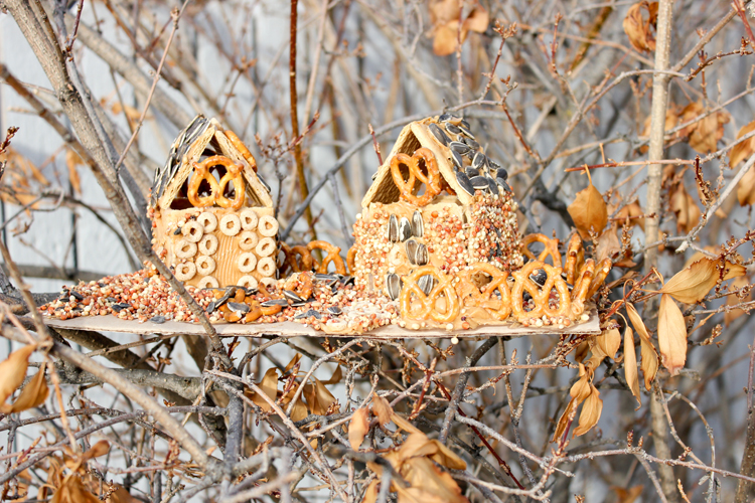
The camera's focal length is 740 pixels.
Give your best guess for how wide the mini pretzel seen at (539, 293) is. 0.032 m
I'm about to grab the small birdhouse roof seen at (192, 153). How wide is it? 0.061 m
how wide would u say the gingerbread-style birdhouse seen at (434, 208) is 0.102 m
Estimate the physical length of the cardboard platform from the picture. 0.302 m
